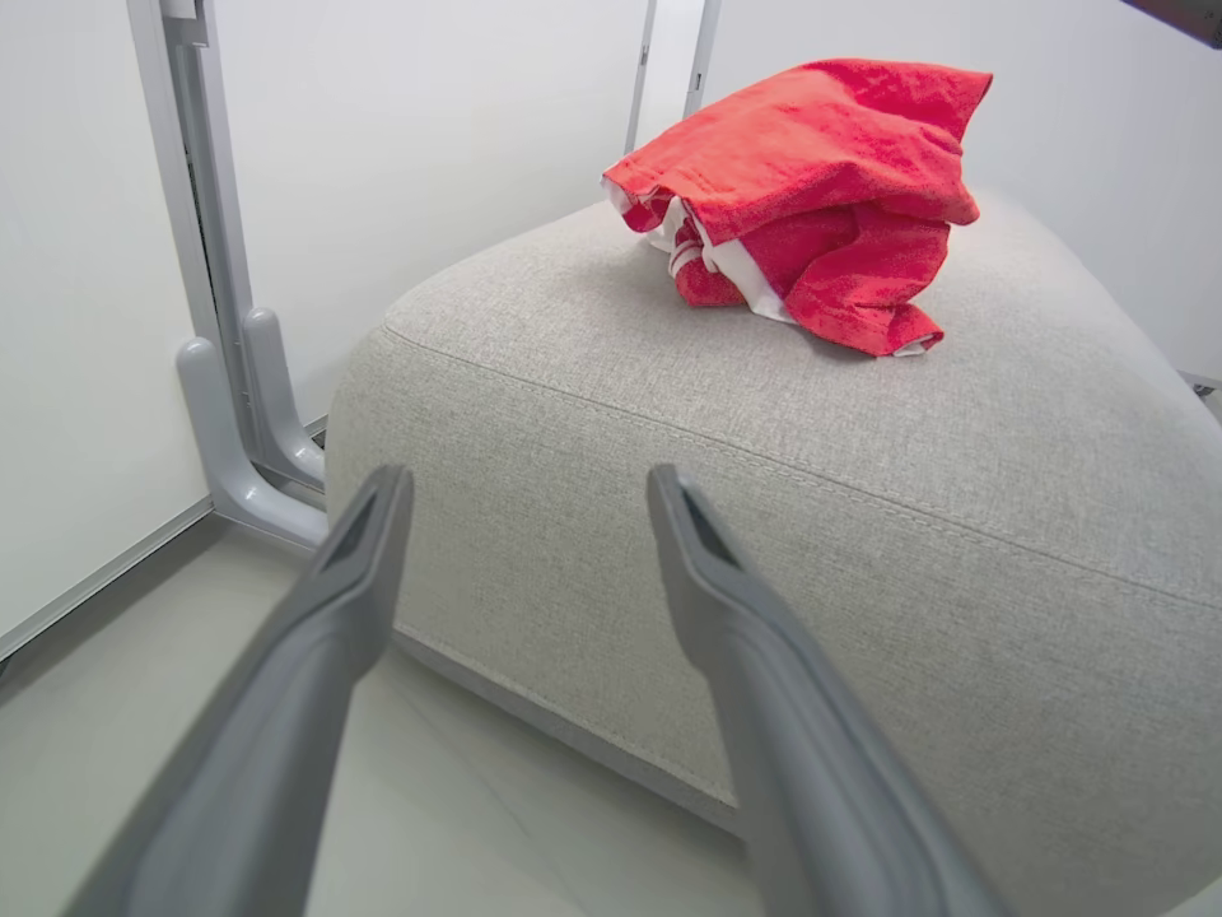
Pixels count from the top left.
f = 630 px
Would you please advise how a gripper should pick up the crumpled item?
Pinch a raised fold gently, then lift.
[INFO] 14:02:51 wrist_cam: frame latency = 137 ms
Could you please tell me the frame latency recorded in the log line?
137 ms
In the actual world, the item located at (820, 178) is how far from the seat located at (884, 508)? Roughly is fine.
16 centimeters
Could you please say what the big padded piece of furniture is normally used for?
Sitting on
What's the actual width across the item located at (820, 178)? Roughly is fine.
20 centimeters
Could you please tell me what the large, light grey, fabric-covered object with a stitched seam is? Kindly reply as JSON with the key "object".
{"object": "upholstered seat"}
